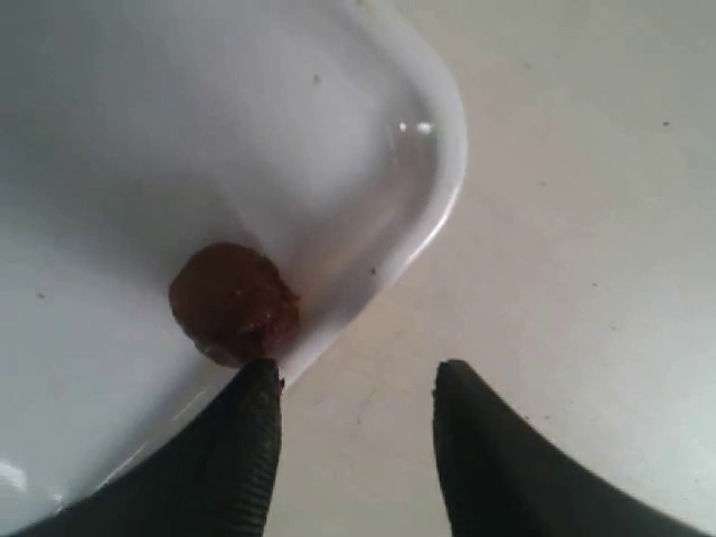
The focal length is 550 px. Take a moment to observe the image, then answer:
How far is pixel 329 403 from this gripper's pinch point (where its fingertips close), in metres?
0.038

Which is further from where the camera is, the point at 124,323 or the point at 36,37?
the point at 124,323

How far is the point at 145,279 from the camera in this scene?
13.7 centimetres

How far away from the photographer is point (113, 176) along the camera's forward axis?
0.415ft

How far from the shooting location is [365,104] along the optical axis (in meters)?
0.122

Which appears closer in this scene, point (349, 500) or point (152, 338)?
point (152, 338)

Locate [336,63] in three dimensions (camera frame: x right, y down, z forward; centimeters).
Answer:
(-0.4, -3.9, 11.8)

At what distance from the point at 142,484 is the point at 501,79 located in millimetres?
105

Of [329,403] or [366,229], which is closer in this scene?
[366,229]

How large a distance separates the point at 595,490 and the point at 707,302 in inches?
3.97

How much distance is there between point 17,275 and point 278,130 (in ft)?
0.241

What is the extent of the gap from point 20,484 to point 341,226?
0.123 metres

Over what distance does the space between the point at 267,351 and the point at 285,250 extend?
0.025 meters

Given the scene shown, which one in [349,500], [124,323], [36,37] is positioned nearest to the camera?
[36,37]

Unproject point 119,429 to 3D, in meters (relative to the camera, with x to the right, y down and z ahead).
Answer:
(-0.066, 0.050, 0.154)

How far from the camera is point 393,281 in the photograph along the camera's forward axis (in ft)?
0.460

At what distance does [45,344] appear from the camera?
14.3cm

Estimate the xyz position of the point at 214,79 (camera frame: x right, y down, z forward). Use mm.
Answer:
(-31, -36, 119)

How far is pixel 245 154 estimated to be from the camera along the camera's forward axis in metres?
0.126

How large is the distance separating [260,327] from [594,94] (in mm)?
92

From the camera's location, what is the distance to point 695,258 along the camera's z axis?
14.4cm

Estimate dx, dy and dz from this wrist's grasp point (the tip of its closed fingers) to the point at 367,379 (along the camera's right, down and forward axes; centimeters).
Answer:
(0.4, 0.5, 3.3)

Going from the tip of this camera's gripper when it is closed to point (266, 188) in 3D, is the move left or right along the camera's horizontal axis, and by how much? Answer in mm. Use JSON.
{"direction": "left", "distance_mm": 20}

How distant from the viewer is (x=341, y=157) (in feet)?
0.416

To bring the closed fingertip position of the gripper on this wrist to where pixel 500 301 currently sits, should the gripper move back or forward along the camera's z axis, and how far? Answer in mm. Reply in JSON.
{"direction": "forward", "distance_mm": 25}

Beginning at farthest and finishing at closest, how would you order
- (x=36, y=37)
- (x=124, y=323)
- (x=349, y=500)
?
(x=349, y=500), (x=124, y=323), (x=36, y=37)

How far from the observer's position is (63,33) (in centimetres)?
11.5
